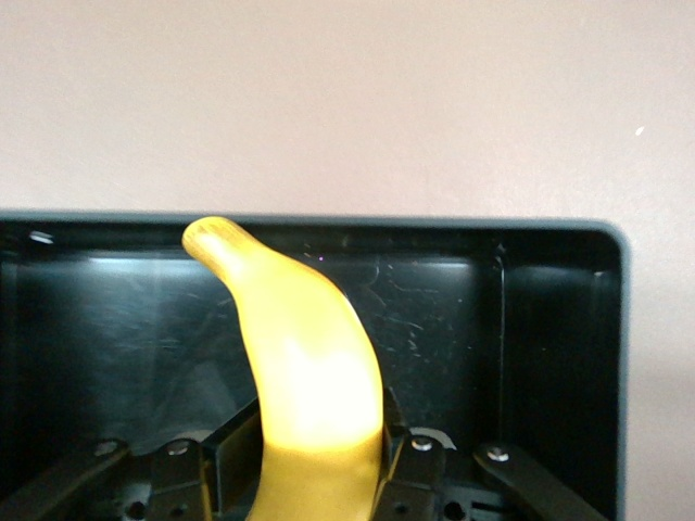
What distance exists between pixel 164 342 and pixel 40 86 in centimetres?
17.2

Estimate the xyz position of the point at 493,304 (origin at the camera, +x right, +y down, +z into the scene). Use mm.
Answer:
(87, 24, 257)

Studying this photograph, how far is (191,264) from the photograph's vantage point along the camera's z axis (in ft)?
0.828

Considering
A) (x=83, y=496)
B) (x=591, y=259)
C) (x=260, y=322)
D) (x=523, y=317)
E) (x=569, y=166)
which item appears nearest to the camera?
(x=83, y=496)

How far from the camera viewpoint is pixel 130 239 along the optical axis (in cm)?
23.0

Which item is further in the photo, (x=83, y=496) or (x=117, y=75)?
(x=117, y=75)

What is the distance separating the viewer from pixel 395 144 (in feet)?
0.843

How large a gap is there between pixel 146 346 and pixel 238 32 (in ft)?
0.653

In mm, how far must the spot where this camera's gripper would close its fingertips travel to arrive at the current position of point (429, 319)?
113

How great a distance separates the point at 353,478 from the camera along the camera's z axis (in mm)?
115

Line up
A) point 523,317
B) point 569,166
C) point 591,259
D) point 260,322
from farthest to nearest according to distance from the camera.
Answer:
point 569,166 → point 523,317 → point 591,259 → point 260,322

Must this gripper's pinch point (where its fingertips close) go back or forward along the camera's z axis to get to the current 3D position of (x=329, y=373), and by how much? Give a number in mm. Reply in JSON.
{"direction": "back", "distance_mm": 46}

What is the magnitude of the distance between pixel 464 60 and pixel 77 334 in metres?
0.289

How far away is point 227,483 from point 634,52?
32.1 cm

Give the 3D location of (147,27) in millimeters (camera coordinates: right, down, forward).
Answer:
(-124, -144, 253)

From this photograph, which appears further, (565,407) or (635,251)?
(635,251)

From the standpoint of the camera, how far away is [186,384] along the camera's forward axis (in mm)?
253

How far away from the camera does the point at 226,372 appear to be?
253 mm

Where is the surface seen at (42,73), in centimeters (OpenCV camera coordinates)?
(-18.6, -11.6, 25.2)

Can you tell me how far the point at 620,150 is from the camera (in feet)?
0.855

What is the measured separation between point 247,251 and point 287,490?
70mm

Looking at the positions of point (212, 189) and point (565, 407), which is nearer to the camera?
point (565, 407)

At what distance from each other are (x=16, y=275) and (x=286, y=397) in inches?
8.95

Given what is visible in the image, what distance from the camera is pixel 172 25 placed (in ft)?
0.831

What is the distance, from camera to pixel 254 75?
10.03 inches

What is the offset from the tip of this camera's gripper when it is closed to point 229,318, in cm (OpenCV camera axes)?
(-6.3, -3.0, 8.9)

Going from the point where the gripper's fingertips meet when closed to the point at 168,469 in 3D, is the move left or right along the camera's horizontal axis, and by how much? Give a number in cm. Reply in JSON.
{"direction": "left", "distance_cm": 3.7}
